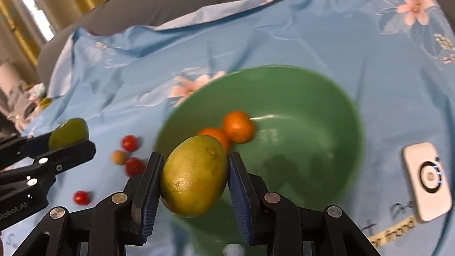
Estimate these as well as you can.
**How much jaw opening does the yellow-green fruit @ 193,178 require? In cm, please. Format: JSON**
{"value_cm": 3.2}

**which is deeper the green bowl or the red tomato @ 130,144
Format: JSON**
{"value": "red tomato"}

**Could you estimate how far the yellow-green fruit @ 193,178 is from the camera? In cm, please. Format: JSON**
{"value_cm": 9.5}

